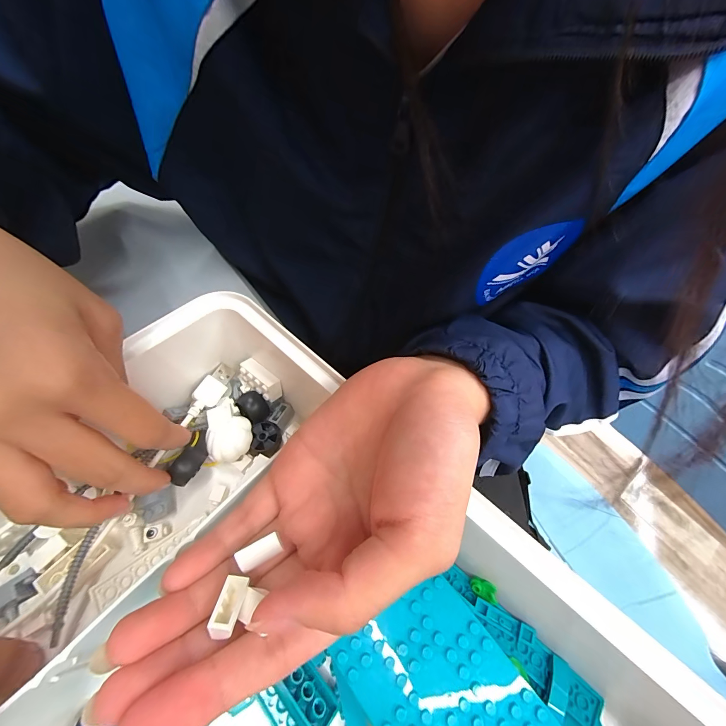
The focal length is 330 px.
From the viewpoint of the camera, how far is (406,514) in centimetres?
10.4

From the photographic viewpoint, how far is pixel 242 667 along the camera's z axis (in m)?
0.10

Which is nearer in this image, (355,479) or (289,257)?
(355,479)

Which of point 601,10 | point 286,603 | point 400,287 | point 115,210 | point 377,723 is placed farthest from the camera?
point 115,210

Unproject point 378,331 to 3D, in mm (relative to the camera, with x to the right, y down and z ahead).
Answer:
(12, -25, 260)

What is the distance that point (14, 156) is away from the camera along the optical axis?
0.537 feet

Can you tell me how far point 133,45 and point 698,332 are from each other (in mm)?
379

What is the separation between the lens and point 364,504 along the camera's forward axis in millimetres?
131

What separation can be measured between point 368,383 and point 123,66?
23.6cm

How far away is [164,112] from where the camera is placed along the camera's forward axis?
20.5cm

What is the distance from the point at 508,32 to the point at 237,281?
257mm

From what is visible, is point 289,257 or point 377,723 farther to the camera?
point 289,257

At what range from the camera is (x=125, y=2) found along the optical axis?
0.17m

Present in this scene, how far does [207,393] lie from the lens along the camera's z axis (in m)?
0.21

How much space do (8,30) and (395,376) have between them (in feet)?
0.91

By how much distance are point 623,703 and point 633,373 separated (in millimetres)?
204

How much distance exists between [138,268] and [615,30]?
0.36m

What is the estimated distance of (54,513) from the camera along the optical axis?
13.7cm

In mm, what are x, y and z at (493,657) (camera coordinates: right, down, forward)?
(61, 137, 153)

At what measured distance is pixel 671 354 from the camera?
0.748ft

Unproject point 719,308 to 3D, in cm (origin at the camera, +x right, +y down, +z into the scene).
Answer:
(21.2, -3.3, 19.4)

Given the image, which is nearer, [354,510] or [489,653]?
[354,510]

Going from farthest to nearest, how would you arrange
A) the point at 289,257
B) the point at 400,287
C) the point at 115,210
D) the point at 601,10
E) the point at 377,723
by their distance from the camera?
the point at 115,210 > the point at 289,257 > the point at 400,287 > the point at 377,723 > the point at 601,10
